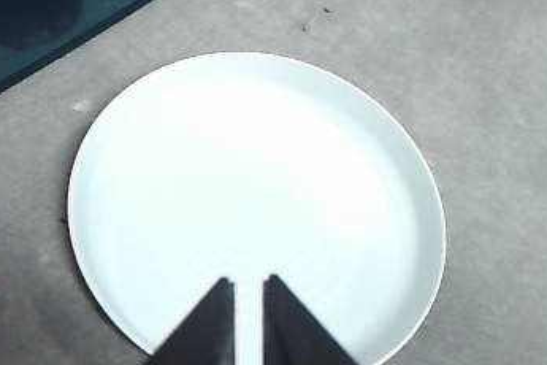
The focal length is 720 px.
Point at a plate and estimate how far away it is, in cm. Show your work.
Pixel: (243, 167)
Edge pixels: (82, 146), (434, 294)
Apparent span = √((434 − 82)² + (294 − 146)²) = 382 px
Real span ≈ 18.4 cm
Distance = focal length × real span / apparent span = 720 × 18.4 / 382 = 34.7 cm
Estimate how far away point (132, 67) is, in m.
0.41
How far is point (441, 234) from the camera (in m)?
0.36
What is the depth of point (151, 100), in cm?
38.4
